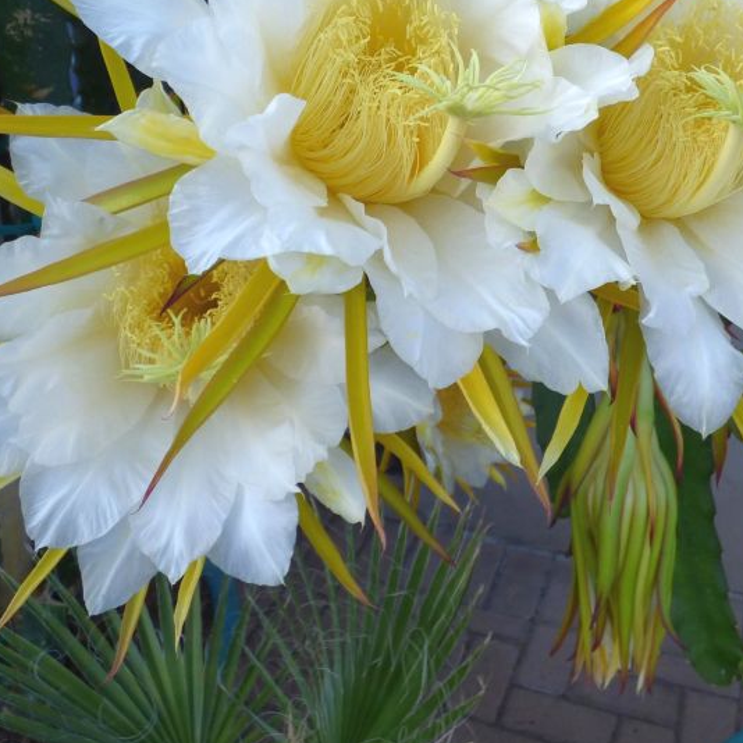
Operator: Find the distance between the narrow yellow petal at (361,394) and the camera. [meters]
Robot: About 0.472 m
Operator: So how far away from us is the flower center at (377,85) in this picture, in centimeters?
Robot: About 48.9 cm
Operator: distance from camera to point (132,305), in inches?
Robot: About 20.9 in
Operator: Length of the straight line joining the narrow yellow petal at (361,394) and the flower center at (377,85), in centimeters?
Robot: About 12.1 cm
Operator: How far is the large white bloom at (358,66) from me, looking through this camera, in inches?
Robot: About 19.7 in
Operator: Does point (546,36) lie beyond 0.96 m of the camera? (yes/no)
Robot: No
